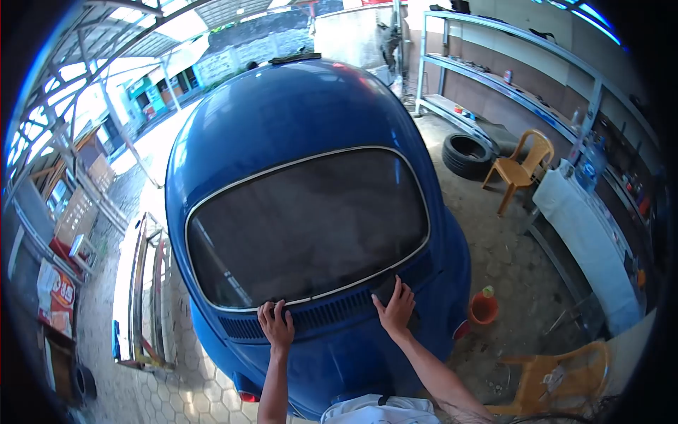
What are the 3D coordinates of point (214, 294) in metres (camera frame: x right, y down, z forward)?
(-0.539, 0.325, 0.803)

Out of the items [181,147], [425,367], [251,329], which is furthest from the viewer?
[181,147]

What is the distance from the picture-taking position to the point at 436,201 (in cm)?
77.0

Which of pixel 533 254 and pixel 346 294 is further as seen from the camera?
pixel 533 254

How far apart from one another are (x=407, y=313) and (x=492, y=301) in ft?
4.109

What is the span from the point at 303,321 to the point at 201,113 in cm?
127.0

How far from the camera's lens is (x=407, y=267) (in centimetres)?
62.3

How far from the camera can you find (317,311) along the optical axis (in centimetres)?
56.8

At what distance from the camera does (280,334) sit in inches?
20.48

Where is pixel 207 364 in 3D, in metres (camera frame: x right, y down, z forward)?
(-1.055, 1.173, 1.239)

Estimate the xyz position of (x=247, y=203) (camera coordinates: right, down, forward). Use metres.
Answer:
(-0.329, -0.063, 0.746)

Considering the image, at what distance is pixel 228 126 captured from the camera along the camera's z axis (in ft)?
3.417

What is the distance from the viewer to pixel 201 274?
0.774 meters

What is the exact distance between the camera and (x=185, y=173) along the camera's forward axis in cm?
73.9

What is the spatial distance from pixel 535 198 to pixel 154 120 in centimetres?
986.1

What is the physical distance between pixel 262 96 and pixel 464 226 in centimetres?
198.2

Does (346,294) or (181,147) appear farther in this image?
(181,147)

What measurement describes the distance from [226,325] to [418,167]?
895 mm

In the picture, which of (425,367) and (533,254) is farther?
(533,254)

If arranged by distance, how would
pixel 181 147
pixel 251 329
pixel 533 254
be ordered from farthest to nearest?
pixel 533 254 → pixel 181 147 → pixel 251 329

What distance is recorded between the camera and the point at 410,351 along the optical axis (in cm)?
43.7

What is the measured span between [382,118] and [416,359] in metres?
0.951

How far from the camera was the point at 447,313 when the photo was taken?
82.5cm
